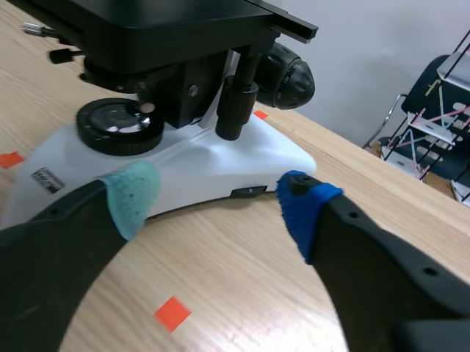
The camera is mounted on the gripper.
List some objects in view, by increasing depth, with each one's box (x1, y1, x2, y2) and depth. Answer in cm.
1. orange square sticker: [153, 296, 191, 332]; 21.2 cm
2. black and white microscope: [0, 0, 317, 228]; 22.6 cm
3. orange square sticker: [0, 152, 24, 169]; 27.1 cm

